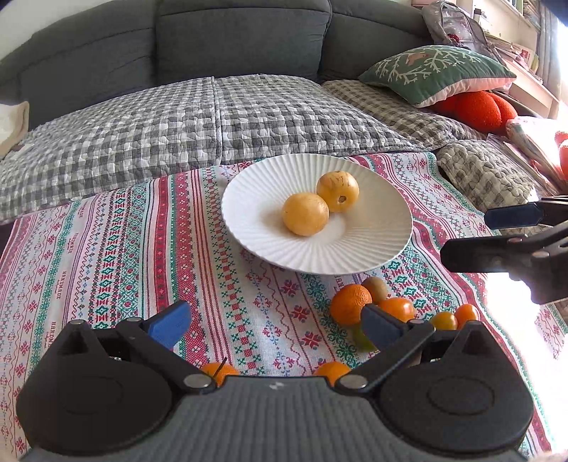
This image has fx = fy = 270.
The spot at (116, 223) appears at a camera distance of 11.9 inches.
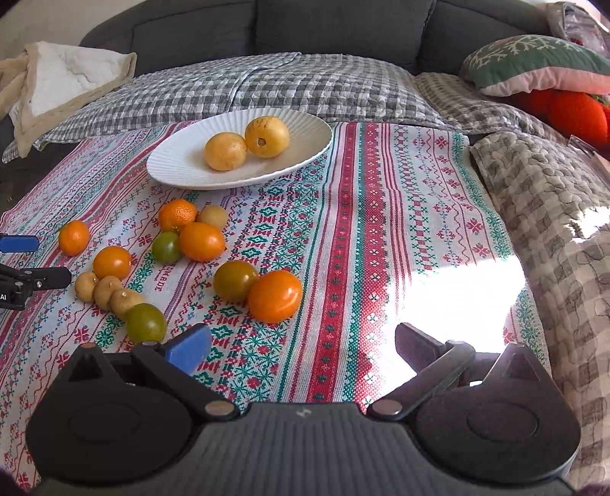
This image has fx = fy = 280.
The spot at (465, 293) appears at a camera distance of 7.1 inches.
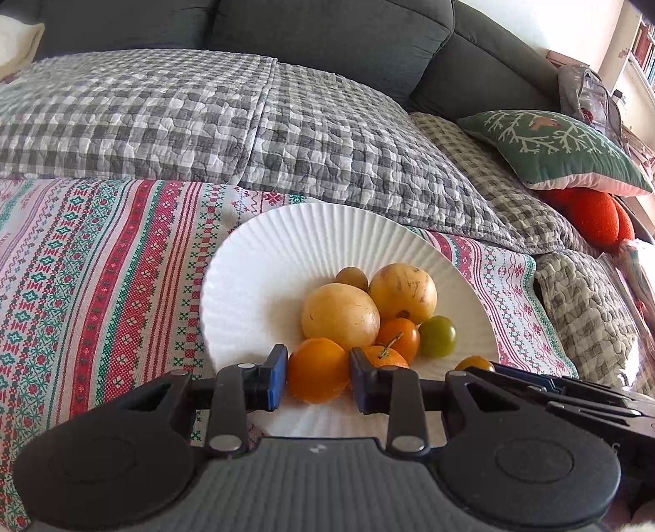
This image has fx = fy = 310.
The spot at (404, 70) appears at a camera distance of 25.9 inches.
